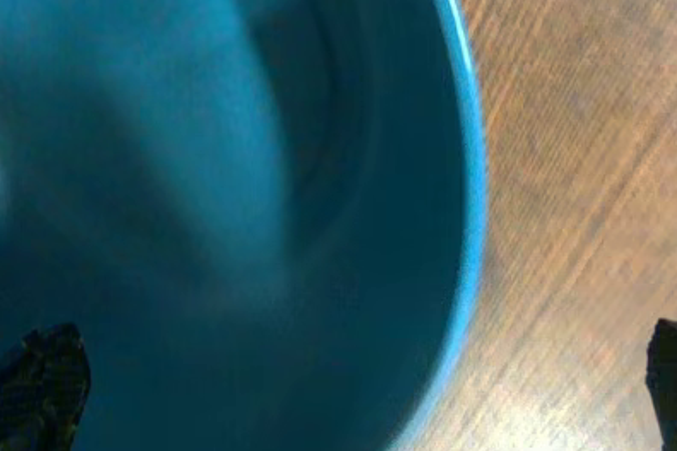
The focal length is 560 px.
Left or right: which way must the jaws travel to line up with the blue bowl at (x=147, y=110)?
left
What vertical offset, in the gripper frame, lies between the blue bowl and the gripper's approach axis, in mm?
19 up
Tell me how much farther the gripper must advance to line up with the blue bowl. Report lengths in mm.
68
